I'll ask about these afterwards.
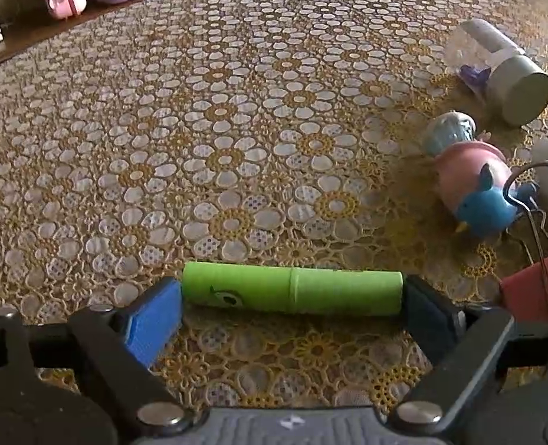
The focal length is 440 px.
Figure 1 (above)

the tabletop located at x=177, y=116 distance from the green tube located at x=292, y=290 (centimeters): 15.5
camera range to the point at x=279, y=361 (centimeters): 15.4
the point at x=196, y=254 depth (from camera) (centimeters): 19.1
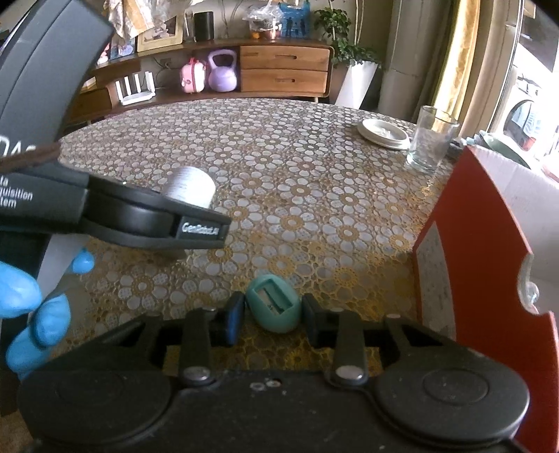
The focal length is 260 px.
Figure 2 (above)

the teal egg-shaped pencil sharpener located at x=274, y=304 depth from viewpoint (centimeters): 14.9
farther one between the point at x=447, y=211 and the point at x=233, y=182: point at x=233, y=182
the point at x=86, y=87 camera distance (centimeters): 114.5
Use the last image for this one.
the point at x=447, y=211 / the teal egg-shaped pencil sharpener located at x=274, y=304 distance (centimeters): 13.0
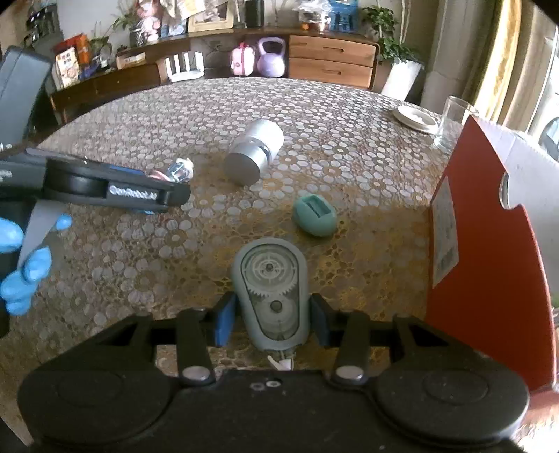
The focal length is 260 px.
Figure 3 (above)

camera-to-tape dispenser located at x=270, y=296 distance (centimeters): 13.8
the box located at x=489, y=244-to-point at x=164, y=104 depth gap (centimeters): 29.1
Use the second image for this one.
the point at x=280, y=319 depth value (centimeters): 14.1
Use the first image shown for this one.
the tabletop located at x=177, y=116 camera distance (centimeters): 26.3
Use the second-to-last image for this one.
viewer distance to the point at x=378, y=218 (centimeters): 23.5
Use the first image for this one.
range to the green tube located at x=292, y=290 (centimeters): 15.5
